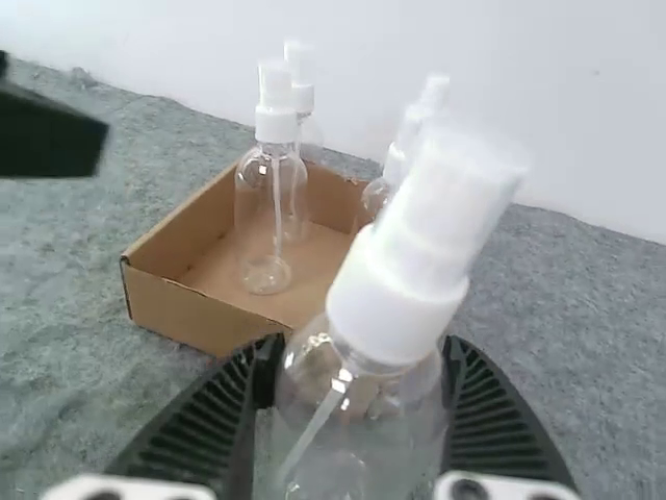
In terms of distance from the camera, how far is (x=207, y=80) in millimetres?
471

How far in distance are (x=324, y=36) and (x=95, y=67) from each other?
10.27 inches

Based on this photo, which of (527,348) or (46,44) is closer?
(527,348)

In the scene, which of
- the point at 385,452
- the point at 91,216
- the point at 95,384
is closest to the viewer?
the point at 385,452

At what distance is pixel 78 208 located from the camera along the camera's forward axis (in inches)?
13.93

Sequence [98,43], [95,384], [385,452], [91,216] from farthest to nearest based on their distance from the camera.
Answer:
[98,43] → [91,216] → [95,384] → [385,452]

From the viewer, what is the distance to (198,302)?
239mm

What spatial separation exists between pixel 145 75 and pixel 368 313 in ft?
1.57

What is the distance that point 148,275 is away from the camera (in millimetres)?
242

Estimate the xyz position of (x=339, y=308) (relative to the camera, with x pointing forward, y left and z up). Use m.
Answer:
(0.105, -0.002, -0.014)

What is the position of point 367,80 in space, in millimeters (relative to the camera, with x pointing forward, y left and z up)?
(422, -34, 149)

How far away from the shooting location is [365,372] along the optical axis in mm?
104

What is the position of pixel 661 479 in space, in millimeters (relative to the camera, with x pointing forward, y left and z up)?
(249, -178, -125)

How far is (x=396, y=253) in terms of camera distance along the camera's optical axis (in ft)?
0.30

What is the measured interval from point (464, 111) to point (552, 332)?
20.2 cm

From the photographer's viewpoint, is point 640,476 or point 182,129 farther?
point 182,129

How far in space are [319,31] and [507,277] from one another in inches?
10.14

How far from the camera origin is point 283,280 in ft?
1.04

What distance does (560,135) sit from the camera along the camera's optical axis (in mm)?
400

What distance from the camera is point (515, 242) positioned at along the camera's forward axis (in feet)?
1.27

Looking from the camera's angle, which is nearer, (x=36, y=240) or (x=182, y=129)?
(x=36, y=240)
